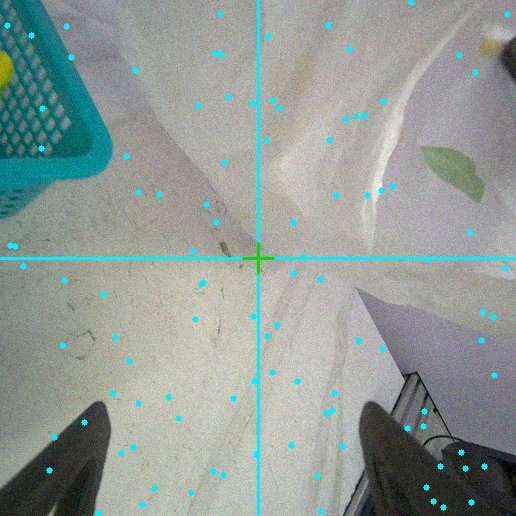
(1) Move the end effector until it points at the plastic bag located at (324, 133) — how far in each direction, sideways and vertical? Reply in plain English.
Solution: To center the plastic bag located at (324, 133) on the tool axis, the gripper moves 6.0 centimeters to the right and 6.8 centimeters up.
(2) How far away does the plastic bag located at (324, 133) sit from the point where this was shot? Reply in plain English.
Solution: From where the picture was taken, the plastic bag located at (324, 133) is about 19.3 centimeters away.
